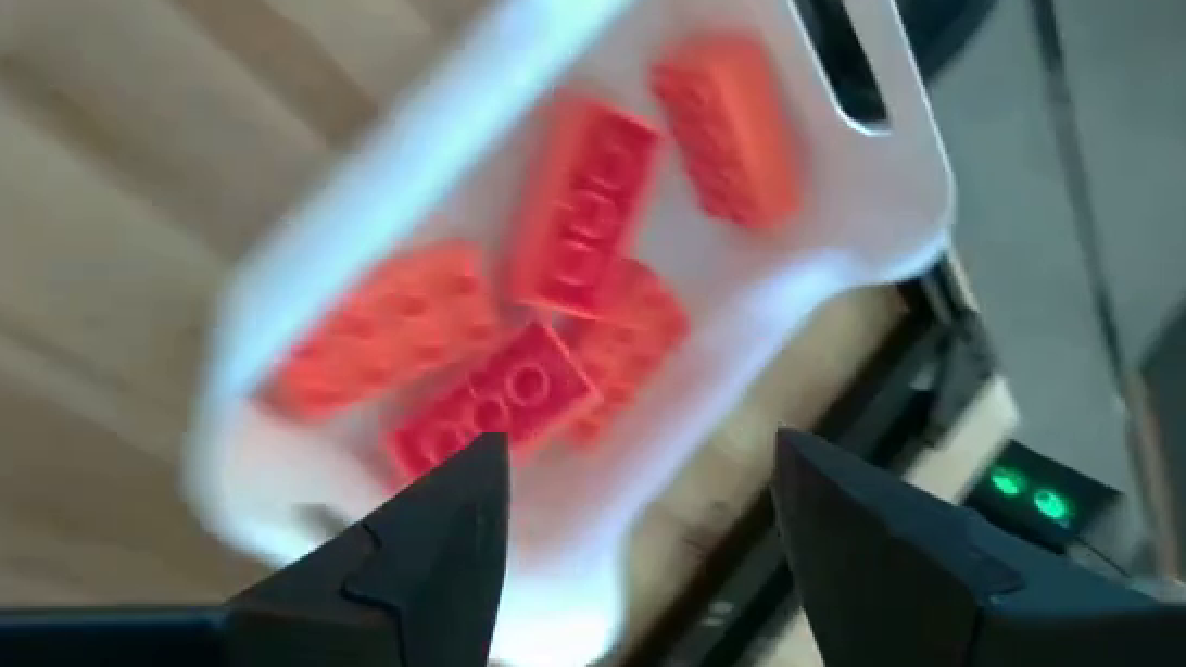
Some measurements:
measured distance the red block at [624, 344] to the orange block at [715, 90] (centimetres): 8.8
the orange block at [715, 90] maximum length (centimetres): 6.7
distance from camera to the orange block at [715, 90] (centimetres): 22.0
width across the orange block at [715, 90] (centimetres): 3.6
